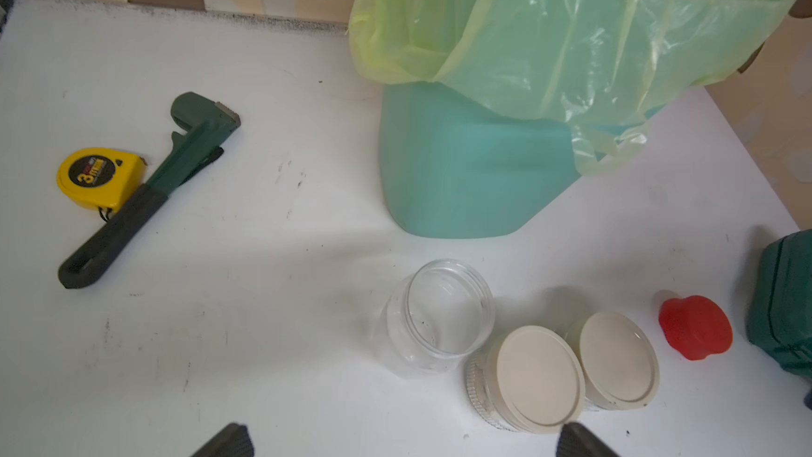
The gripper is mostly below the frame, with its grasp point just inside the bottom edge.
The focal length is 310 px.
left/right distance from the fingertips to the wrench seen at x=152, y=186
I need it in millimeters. 249 left
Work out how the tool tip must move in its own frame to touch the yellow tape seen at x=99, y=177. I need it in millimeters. 285 left, 23 up, 231 forward
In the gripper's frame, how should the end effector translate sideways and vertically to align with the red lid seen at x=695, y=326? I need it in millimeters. 333 right, 135 down
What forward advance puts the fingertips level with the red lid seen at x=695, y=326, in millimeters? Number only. 225
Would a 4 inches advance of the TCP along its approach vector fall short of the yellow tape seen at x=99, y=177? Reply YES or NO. YES
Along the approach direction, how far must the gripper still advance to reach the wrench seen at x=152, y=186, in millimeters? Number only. 244
